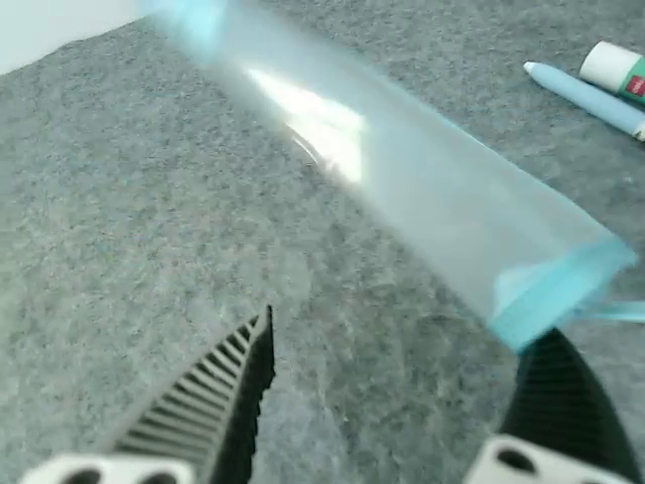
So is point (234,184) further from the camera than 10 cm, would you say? Yes.
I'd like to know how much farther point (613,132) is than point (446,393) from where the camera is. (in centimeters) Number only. 2.7
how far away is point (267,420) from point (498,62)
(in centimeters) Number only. 20.3
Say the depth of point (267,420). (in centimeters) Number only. 18.6
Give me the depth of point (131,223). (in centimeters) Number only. 24.4
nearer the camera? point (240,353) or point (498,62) point (240,353)
